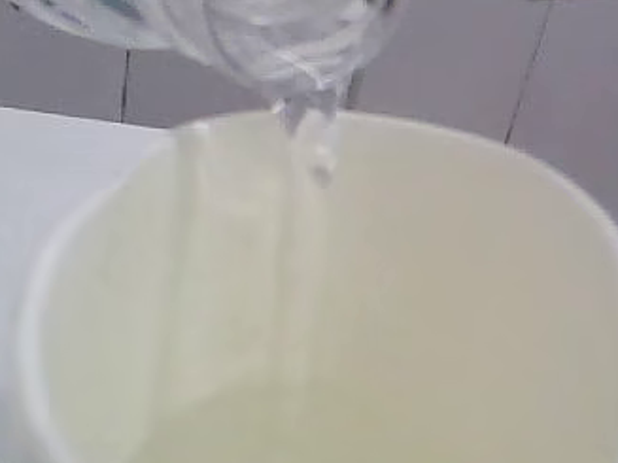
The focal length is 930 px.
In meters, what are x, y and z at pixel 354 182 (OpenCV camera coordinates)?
(0.006, -0.007, 0.130)

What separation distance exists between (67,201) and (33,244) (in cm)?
4.1

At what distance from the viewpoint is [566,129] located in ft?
6.738

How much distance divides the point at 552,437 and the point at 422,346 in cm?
2.5

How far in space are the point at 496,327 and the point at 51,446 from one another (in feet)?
0.194

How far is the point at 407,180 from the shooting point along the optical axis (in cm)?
12.8

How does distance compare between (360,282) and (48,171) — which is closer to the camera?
(360,282)

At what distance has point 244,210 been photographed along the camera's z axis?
0.127m

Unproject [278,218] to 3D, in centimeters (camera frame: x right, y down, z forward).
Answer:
(-0.4, -0.2, 13.0)

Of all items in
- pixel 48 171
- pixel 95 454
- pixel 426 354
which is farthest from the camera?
pixel 48 171

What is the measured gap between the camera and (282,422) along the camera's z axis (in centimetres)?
13.7

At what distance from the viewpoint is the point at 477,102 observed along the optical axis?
1905mm

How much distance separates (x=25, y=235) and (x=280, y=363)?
0.854 feet

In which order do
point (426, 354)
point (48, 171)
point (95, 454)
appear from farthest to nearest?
point (48, 171)
point (426, 354)
point (95, 454)

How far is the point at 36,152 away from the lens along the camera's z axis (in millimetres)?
439

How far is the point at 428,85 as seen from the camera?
1.842 metres

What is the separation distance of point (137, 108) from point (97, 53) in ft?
0.433

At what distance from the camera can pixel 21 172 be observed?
41.7 centimetres

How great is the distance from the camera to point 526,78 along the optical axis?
75.87 inches

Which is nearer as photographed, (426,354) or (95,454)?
(95,454)

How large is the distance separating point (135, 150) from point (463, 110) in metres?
1.513

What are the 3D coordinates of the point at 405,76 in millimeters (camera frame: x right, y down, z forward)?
(187, -300, 1812)

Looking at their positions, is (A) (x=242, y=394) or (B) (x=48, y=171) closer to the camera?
(A) (x=242, y=394)
